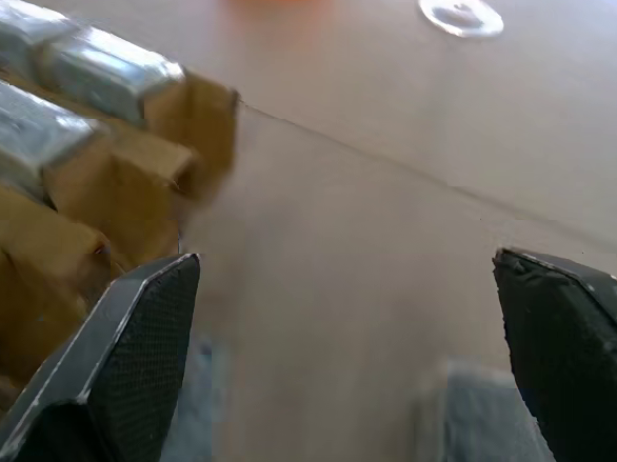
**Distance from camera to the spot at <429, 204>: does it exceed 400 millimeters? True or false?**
False

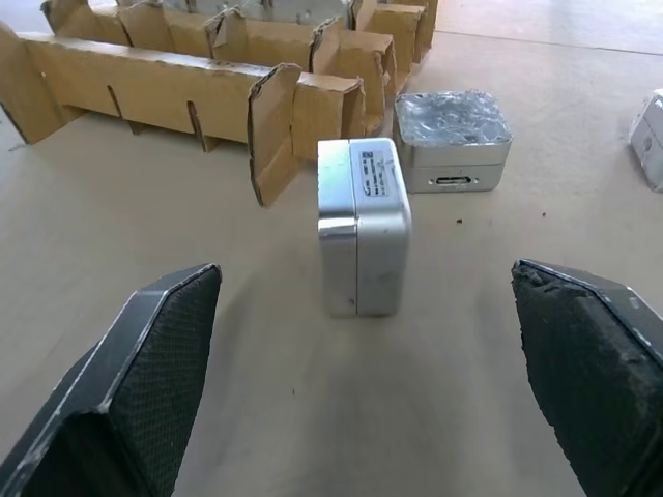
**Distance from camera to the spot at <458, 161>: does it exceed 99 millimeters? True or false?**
True

